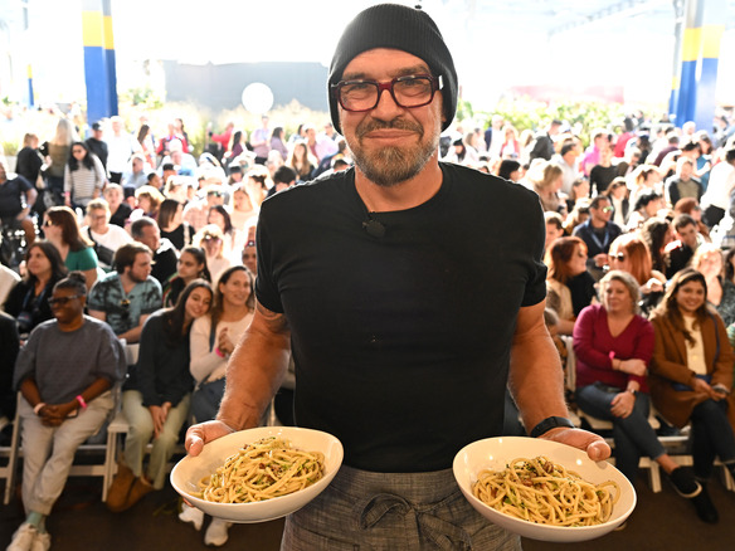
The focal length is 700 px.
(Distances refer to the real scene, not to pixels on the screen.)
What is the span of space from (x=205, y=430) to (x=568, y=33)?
3363cm

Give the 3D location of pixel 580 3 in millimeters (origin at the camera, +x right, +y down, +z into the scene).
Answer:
(7725, -9863, 24976)

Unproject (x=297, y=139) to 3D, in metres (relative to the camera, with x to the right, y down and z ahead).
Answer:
(-1.03, -2.03, 10.47)

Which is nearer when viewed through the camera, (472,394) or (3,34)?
(472,394)

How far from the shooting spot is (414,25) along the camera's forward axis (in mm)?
1301

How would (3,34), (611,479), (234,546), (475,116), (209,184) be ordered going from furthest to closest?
(3,34) > (475,116) > (209,184) > (234,546) > (611,479)

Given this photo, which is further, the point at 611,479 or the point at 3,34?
the point at 3,34

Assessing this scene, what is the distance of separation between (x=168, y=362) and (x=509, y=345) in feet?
9.88

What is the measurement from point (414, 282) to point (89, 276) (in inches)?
181

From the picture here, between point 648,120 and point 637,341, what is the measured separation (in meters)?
16.4

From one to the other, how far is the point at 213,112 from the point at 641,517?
1379 cm

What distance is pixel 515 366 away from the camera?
4.90 ft

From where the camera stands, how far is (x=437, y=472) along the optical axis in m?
1.34

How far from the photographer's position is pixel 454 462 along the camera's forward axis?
49.8 inches

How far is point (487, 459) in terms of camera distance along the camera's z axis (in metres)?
1.32

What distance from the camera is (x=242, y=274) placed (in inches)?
164

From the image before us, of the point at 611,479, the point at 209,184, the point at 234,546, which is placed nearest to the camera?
the point at 611,479

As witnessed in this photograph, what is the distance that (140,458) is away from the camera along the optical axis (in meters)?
3.86

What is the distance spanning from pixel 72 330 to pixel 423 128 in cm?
319

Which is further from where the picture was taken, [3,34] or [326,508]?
[3,34]

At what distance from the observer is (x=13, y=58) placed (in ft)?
91.9

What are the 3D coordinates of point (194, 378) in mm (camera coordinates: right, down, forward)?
(-999, 594, 4103)

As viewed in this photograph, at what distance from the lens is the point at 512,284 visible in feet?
4.38
